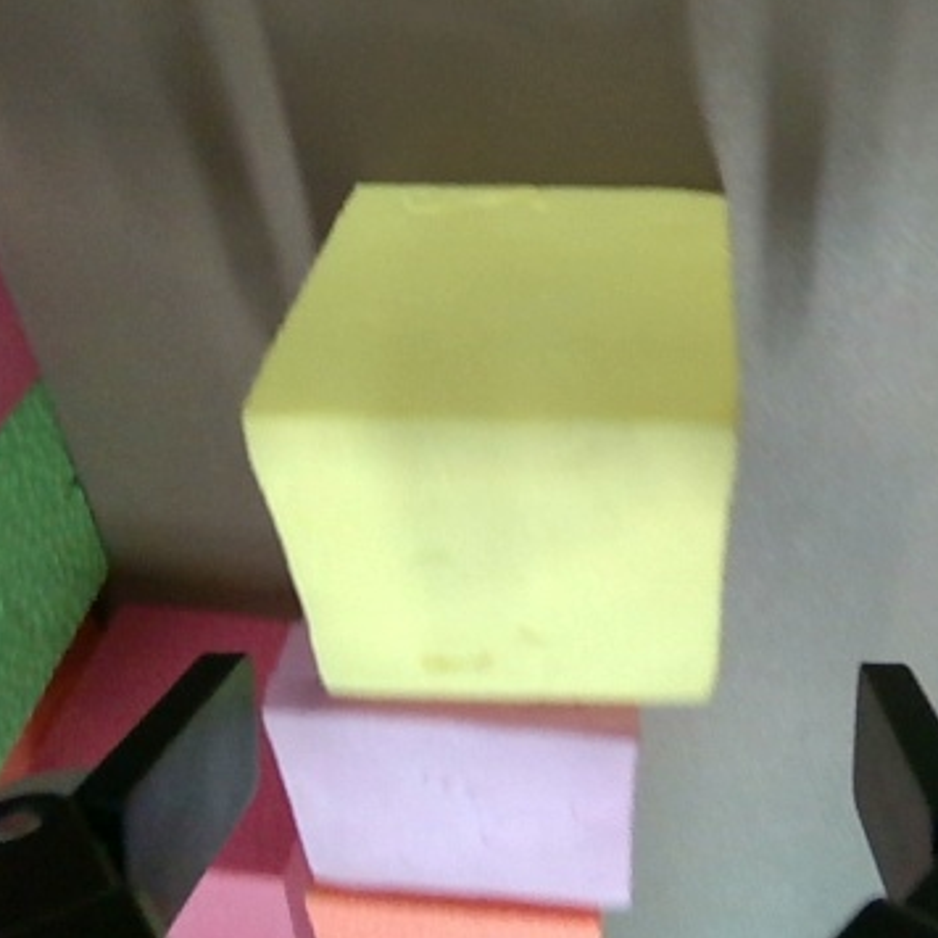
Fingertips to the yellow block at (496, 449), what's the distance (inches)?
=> Estimated at 2.4 in.
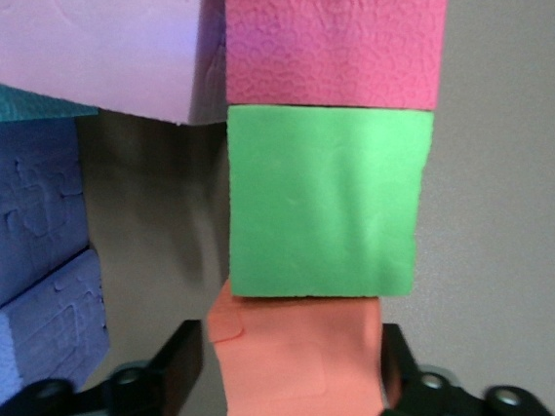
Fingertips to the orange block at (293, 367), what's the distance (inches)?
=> Estimated at 1.3 in.
